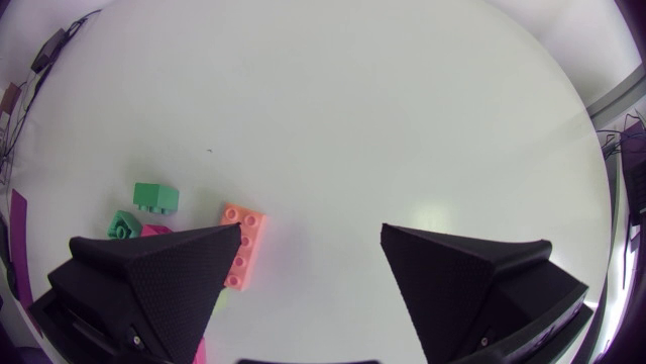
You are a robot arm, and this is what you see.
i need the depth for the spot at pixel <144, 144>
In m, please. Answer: 0.196 metres.
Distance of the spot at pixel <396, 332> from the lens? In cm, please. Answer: 15.3 centimetres.
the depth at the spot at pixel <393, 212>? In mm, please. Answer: 181 millimetres.
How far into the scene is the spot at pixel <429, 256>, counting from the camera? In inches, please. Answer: 2.7 inches.
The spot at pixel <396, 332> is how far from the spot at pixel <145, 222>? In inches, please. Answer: 9.9 inches.
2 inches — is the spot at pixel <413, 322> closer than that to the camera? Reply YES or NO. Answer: NO.
